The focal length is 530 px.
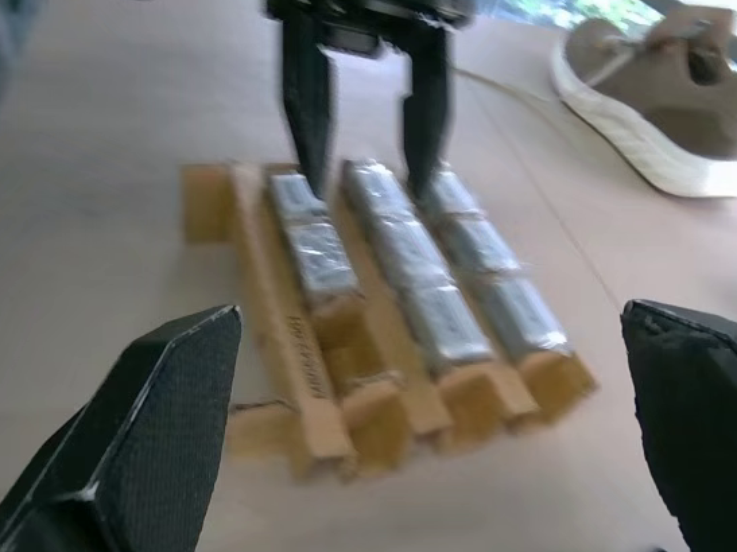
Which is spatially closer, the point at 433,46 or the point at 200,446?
the point at 200,446

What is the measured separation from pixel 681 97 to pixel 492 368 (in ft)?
1.10

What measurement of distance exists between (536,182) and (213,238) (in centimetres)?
27.4

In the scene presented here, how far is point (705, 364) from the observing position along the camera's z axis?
7.1 cm

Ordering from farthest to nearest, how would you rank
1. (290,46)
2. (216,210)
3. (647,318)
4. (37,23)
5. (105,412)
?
(37,23), (216,210), (290,46), (647,318), (105,412)

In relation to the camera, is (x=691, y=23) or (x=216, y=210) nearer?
(x=216, y=210)

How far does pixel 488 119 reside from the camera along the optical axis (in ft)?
1.65

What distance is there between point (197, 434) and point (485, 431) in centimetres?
18.7

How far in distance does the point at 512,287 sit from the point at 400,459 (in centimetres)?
10.5

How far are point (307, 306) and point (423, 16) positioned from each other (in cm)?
14.0

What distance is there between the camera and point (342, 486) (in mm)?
222

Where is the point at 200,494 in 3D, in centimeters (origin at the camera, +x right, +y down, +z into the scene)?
(-2.5, 3.2, 7.9)

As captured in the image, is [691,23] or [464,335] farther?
[691,23]

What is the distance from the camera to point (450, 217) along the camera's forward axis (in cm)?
30.0

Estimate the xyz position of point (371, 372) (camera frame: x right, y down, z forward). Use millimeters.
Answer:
(1, 42, 233)

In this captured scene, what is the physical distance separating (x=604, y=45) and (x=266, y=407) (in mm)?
470

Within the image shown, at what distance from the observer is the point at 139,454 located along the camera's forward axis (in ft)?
0.20

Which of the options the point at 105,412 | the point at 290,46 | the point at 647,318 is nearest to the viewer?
the point at 105,412

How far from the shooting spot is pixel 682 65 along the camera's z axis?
441mm

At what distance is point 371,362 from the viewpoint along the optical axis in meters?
0.23

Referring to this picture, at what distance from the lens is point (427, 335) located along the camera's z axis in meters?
0.24

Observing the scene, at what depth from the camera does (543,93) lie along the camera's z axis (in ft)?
1.84

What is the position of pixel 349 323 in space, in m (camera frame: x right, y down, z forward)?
(-0.009, 0.022, 0.248)
